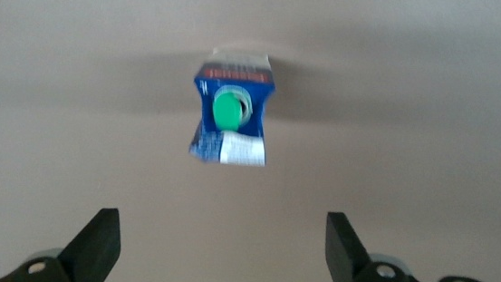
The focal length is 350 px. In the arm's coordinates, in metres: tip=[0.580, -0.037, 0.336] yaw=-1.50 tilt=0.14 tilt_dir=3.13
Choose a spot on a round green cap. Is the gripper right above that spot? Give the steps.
Round green cap: pixel (227, 108)
Spot straight below the gripper: (235, 133)
Offset right in the image ≈ -0.005 m
Offset up in the image ≈ 0.023 m
Image right, in the arm's axes = (cos(yaw), sin(yaw)) = (cos(-1.50), sin(-1.50)) = (0.071, -0.997)
Image up, in the arm's axes = (-sin(yaw), cos(yaw)) = (0.997, 0.071)
Move = offset right × image right + offset up × image up = -0.005 × (0.071, -0.997) + 0.023 × (0.997, 0.071) = (0.023, 0.007) m
Goal = tip + move = (0.580, -0.037) + (0.023, 0.007) = (0.603, -0.030) m
Distance to move = √(0.023² + 0.007²) = 0.024 m
Lined up (within 0.02 m)? 0.024 ≥ 0.02, so no
